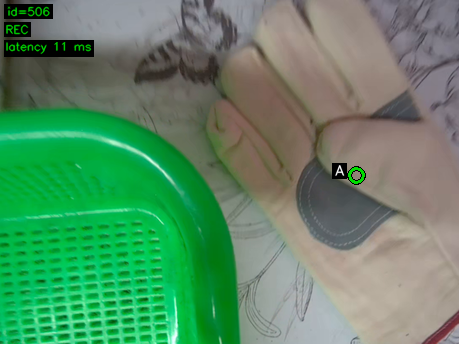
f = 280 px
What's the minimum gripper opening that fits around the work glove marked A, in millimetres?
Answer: 134 mm
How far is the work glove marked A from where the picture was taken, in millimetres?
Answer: 199 mm
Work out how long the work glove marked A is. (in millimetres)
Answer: 242 mm
